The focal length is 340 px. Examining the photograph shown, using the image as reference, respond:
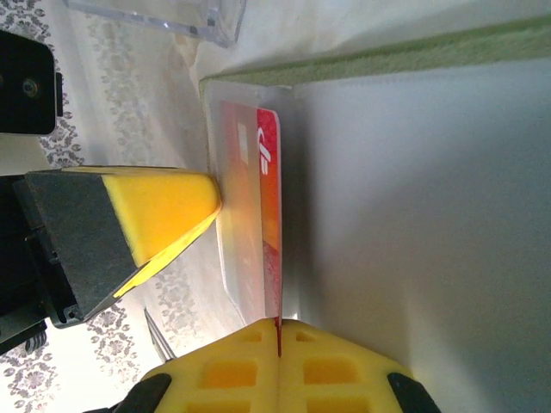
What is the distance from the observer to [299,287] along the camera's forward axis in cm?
10.5

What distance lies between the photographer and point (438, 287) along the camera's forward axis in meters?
0.06

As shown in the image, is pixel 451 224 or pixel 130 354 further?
pixel 130 354

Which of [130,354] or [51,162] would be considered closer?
[51,162]

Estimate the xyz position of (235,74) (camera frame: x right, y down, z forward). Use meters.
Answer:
(-0.014, -0.047, 0.116)

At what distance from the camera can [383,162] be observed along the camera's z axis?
64mm

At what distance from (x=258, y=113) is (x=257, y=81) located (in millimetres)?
20

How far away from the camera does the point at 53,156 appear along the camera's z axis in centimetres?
60.2

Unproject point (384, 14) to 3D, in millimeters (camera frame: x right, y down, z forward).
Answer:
(20, -36, 62)

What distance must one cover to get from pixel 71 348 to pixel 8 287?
60.0cm

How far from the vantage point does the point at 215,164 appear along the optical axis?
0.14 m

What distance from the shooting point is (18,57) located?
0.480ft

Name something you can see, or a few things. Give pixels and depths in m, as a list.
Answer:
- small olive-green folding card holder (413, 52): 0.055 m
- red chip card (269, 215): 0.092 m

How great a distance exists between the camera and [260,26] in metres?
0.10

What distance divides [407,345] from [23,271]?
14.2 cm

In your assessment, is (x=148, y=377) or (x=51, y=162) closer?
(x=148, y=377)

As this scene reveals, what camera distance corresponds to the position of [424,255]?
0.201 feet

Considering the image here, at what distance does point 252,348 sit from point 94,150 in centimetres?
66.8
